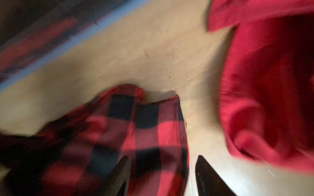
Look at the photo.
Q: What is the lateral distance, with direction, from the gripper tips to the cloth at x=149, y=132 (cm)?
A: About 1.2 centimeters left.
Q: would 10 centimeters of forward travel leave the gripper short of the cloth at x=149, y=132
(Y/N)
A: N.
